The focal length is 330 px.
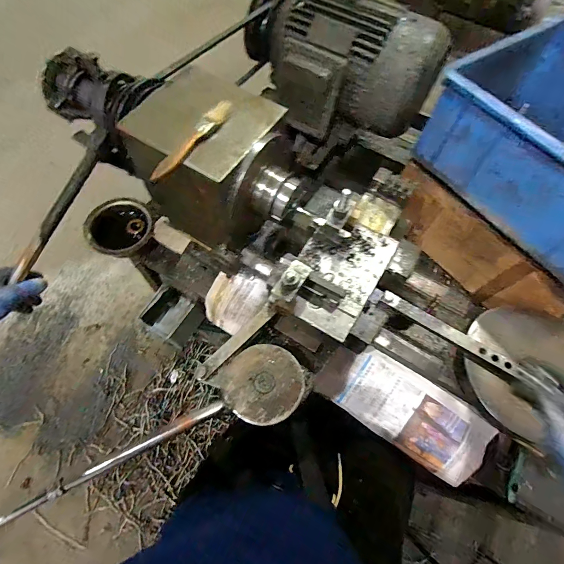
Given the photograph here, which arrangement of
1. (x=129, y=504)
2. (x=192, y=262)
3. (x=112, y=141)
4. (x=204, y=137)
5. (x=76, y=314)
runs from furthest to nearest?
(x=76, y=314) → (x=129, y=504) → (x=192, y=262) → (x=112, y=141) → (x=204, y=137)

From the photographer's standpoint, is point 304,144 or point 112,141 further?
point 304,144

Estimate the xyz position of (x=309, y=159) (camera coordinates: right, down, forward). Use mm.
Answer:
(57, -263, 720)

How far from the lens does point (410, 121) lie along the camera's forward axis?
66.1cm

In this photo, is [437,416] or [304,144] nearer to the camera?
[437,416]

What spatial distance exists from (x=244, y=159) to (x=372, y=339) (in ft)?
1.010

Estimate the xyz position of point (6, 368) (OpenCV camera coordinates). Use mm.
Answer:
(-1046, 327, 1221)

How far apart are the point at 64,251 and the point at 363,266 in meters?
1.424

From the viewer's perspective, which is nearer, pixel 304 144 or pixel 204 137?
pixel 204 137

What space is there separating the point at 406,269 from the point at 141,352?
44.47 inches

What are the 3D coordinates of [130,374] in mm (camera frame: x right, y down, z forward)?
(-592, 363, 1272)

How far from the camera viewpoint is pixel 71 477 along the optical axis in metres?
1.131

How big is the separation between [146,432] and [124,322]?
466mm

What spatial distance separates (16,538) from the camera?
1022 mm

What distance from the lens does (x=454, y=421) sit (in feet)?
1.779

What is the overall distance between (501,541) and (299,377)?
1.187 meters

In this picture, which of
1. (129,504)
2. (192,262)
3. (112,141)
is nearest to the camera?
(112,141)

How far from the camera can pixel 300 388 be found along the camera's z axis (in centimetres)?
41.8

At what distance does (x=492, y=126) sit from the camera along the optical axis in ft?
1.533

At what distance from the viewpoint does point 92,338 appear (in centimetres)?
134.5

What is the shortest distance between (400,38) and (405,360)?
527 mm

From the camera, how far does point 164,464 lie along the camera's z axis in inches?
44.51

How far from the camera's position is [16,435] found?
3.846 ft
